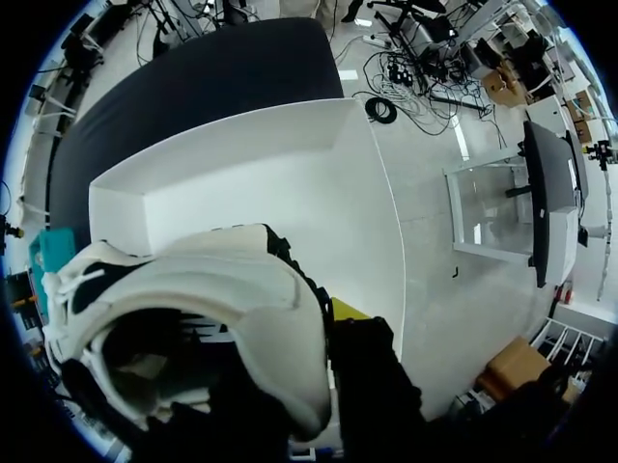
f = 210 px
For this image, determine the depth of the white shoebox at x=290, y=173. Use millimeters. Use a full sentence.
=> In camera coordinates, the white shoebox at x=290, y=173 has a depth of 303 mm.
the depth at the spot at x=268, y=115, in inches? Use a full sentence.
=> Along the camera's viewing axis, the spot at x=268, y=115 is 6.9 in out.
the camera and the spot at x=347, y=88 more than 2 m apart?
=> no
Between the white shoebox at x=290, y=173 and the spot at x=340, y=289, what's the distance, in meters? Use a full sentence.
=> From the white shoebox at x=290, y=173 to the spot at x=340, y=289 it is 0.199 m.
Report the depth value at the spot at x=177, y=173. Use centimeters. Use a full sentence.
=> The range from the camera to the spot at x=177, y=173 is 25.4 cm.
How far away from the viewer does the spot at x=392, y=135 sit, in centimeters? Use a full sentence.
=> The estimated depth of the spot at x=392, y=135 from the camera is 109.6 cm.
